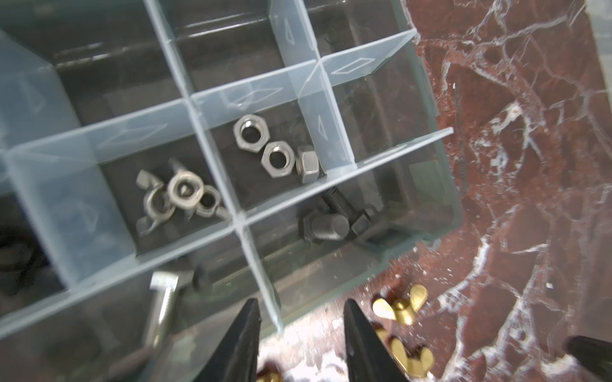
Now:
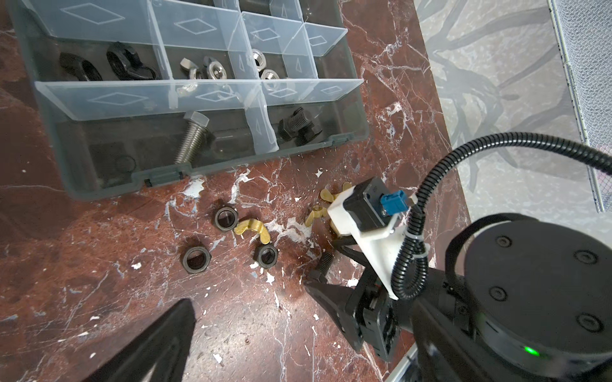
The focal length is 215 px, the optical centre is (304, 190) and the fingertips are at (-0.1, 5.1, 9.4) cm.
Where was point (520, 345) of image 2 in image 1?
out of view
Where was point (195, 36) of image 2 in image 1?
[144, 140]
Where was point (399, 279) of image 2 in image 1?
out of view
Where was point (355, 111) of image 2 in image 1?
[434, 173]
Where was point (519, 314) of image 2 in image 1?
out of view
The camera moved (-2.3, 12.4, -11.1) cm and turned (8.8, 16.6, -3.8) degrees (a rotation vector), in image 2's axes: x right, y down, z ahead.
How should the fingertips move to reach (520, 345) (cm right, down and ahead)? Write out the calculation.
Match in image 1: out of view, so can't triangulate
Depth ≈ 9.6 cm
Right of the camera ≈ 9.6 cm
Down from the camera ≈ 6.5 cm
From the fingertips = (right, down, depth) - fingertips = (9.6, 6.5, 9.6) - (-0.1, 5.1, 9.4) = (9.7, 1.4, 0.2) cm
Would closing now pinch that exact spot? no
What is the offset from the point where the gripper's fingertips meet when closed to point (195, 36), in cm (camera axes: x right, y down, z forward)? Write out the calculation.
Match in image 1: (144, 140)
Lens distortion: small
With the camera's turn undone = (144, 140) rotated by (-8.8, -16.6, 3.8) degrees = (29, 148)
Shift in x = 29 - 195 = -166 px
Pixels from centre = 29 - 304 = -275 px
Depth = (focal length * move right - pixels from centre * move ahead) / shift = (215 * (-2.3) - (-275) * (-11.1)) / (-166) = (-494.5 - 3052.5) / (-166) = -3547 / (-166) = 21.4 cm
Right of the camera ≈ -11.0 cm
Down from the camera ≈ -14.4 cm
From the fingertips = (right, down, depth) - fingertips = (-11.0, -14.4, 21.4) - (-0.1, 5.1, 9.4) = (-10.9, -19.5, 12.0) cm
Would closing now pinch that exact spot? no
